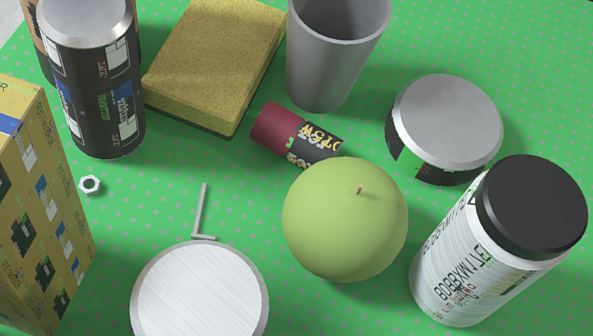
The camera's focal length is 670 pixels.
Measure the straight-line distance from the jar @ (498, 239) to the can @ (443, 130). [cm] 15.7 cm or so.
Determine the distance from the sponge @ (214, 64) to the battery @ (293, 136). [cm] roughly 8.3 cm
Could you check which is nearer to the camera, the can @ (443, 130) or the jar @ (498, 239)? That's the jar.
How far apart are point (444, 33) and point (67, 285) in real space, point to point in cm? Just about 37.1 cm.
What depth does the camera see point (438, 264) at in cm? The camera is 41.1 cm from point (438, 264).
